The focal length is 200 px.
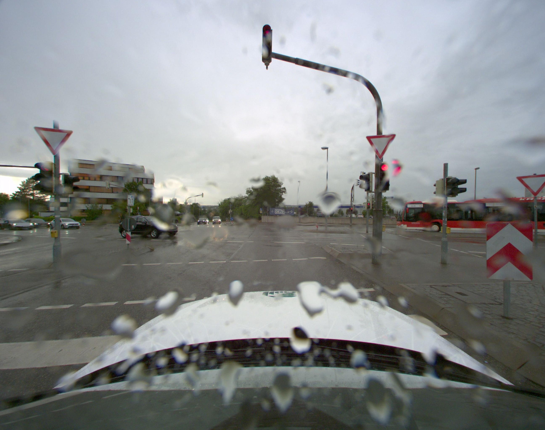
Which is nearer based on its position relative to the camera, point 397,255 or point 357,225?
point 397,255

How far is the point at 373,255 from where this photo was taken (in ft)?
20.9

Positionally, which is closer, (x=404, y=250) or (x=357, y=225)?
(x=404, y=250)

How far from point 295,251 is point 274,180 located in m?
41.9

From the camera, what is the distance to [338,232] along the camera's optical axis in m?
18.2

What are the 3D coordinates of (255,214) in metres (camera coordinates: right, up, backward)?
(-5.84, -0.13, -57.90)

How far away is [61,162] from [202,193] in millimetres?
37518

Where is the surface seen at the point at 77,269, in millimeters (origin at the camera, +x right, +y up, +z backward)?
(-5958, -1638, -6094)

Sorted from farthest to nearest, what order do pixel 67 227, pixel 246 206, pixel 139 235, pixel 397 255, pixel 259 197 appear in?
pixel 246 206
pixel 259 197
pixel 67 227
pixel 139 235
pixel 397 255

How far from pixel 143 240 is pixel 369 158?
9.79 metres

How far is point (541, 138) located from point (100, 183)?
245ft

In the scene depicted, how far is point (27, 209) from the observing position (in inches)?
2936

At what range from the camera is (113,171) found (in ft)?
189

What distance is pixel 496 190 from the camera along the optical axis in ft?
24.7

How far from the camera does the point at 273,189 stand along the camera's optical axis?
158 feet

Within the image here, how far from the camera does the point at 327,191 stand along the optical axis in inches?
783

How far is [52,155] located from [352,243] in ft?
39.2

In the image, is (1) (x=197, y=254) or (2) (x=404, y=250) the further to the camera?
(2) (x=404, y=250)

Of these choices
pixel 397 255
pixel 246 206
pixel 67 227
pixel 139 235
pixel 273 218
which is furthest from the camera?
pixel 246 206

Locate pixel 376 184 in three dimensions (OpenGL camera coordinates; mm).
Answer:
(3125, 919, -6350)

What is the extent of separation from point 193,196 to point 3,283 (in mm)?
39227

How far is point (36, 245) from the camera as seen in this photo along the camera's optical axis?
1224cm

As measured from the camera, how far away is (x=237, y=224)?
36.0 metres
